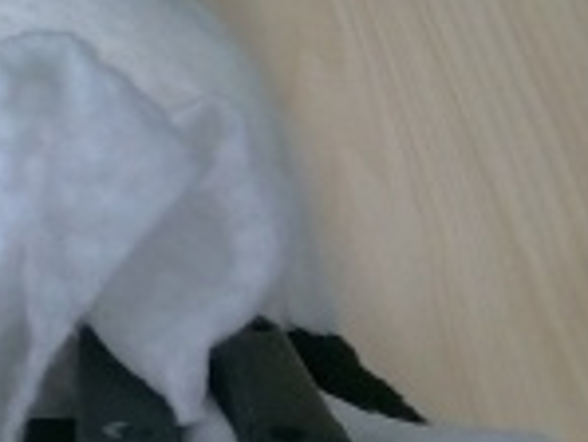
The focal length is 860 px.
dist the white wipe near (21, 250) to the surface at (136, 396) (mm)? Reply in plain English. Somewhere around 19 millimeters.
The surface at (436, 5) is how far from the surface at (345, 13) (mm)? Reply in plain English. approx 30 millimeters
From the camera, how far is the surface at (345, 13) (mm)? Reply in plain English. Somewhere near 293 millimeters.
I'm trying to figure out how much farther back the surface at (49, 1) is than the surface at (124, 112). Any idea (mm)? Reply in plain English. 34 millimeters more distance.
